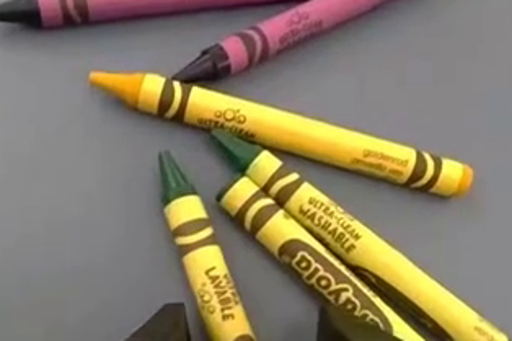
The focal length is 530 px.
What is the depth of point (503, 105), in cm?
13.0
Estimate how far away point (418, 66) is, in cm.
13.1
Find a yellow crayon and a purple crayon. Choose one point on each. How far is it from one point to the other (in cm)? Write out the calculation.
Yellow crayon: at (162, 97), depth ≈ 11.3 cm
Purple crayon: at (307, 20), depth ≈ 12.4 cm
Offset across the image ≈ 3.9 cm
Depth offset = 12.4 − 11.3 = 1.1 cm
Total distance = √(offset across the image² + depth offset²) = √(3.9² + 1.1²) = 4.1 cm
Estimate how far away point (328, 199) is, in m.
0.110
